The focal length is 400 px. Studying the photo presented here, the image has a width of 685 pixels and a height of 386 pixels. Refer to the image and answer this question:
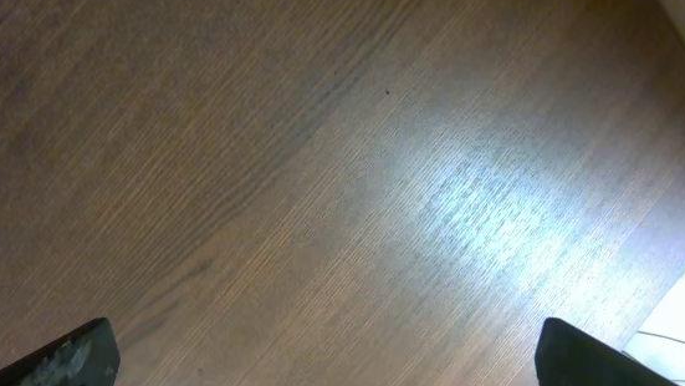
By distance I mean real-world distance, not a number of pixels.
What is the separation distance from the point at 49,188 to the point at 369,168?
201 mm

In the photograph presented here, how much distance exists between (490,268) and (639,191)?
16.1cm

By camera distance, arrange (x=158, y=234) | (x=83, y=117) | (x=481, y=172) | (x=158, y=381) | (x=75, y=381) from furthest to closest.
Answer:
(x=481, y=172)
(x=158, y=381)
(x=158, y=234)
(x=83, y=117)
(x=75, y=381)

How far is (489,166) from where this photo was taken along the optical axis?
31.5cm

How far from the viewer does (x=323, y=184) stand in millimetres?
280

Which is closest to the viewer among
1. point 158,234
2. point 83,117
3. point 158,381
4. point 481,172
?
point 83,117

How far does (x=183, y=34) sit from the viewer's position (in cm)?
23.5

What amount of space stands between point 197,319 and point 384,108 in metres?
0.19

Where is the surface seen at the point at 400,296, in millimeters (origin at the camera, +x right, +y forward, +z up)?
(45, 317, -81)

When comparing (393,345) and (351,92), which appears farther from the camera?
(393,345)

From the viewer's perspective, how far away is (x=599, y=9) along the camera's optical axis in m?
0.32

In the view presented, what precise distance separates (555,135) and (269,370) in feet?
0.95

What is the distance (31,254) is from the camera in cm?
23.5

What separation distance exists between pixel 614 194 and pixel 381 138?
0.750 feet

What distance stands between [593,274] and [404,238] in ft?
0.65

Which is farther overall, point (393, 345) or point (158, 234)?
point (393, 345)

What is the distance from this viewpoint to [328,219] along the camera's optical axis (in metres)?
0.29

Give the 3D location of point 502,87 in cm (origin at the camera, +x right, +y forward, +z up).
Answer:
(12.0, 30.4, 7.9)

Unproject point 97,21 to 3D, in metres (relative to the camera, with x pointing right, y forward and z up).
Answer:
(-0.138, 0.221, 0.096)

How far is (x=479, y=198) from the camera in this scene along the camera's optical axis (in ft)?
1.04

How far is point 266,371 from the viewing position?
0.30 m

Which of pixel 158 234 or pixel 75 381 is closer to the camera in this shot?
pixel 75 381

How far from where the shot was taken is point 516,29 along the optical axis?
29.8 cm
